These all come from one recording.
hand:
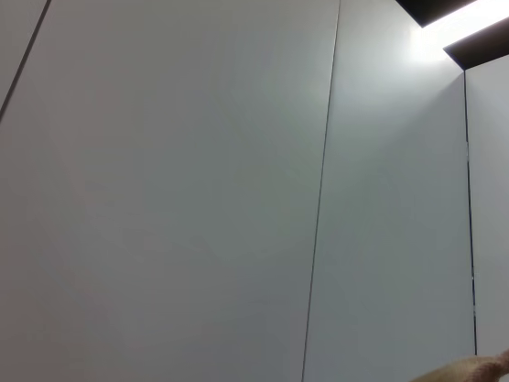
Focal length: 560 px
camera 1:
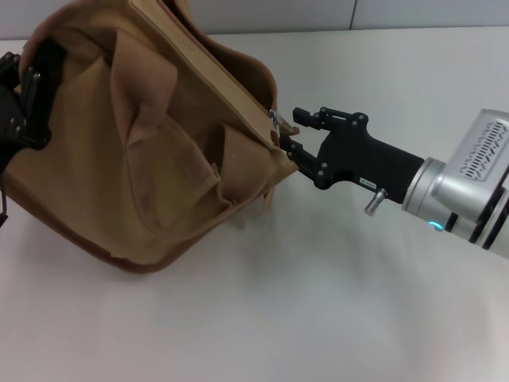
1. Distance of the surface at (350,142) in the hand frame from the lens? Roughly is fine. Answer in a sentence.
The distance between the lens and the surface at (350,142) in the hand frame is 84 cm.
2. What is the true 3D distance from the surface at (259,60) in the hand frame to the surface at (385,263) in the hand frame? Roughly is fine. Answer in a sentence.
The estimated distance from the surface at (385,263) in the hand frame to the surface at (259,60) in the hand frame is 35 cm.
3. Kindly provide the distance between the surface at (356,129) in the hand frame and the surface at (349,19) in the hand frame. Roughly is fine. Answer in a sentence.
The surface at (349,19) in the hand frame lies at a distance from the surface at (356,129) in the hand frame of about 19 cm.
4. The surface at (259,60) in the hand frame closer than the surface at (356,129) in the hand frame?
yes
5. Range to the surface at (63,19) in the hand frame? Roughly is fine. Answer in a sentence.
The distance from the camera to the surface at (63,19) in the hand frame is 53 cm.
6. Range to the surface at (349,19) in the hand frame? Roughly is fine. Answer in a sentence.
The distance from the camera to the surface at (349,19) in the hand frame is 91 cm.
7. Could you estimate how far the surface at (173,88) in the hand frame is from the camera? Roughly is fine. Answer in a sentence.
Relative to the camera, the surface at (173,88) in the hand frame sits at a depth of 61 cm.
